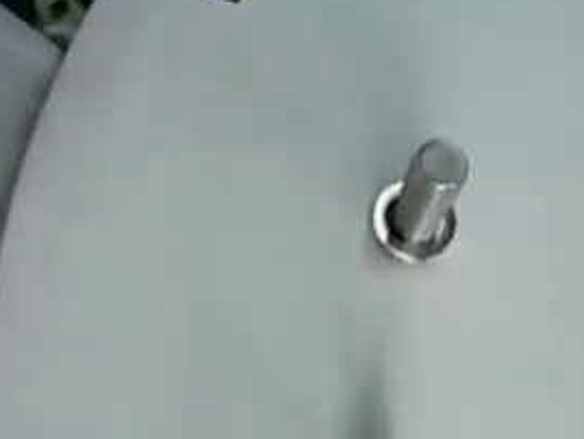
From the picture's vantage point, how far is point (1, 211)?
0.774ft

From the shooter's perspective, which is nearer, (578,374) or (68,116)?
(578,374)

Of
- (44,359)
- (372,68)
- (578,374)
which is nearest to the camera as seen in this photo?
(578,374)

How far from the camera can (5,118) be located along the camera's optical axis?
247 millimetres

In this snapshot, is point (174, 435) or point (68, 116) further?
point (68, 116)

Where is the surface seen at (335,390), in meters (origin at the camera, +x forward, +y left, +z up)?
(0.181, -0.017, -0.070)

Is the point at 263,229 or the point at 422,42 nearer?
the point at 263,229

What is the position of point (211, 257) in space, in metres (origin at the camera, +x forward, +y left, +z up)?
(0.208, 0.037, -0.016)

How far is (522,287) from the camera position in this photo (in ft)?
0.62

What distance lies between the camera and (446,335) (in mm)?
185

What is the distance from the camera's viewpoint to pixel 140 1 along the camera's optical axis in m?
0.28

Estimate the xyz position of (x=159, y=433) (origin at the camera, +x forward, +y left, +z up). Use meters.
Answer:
(0.180, 0.061, -0.089)

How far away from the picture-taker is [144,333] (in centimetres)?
19.7

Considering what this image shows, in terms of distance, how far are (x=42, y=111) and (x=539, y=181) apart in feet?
0.95

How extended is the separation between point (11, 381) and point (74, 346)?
0.04 metres

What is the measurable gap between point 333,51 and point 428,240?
0.417ft

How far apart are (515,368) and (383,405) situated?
0.06m

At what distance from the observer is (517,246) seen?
198 millimetres

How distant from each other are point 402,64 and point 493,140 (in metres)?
0.07

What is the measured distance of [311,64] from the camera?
246 mm

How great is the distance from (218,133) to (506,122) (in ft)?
0.49

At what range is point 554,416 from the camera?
166 mm

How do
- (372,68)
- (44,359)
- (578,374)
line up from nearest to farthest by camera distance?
(578,374), (44,359), (372,68)
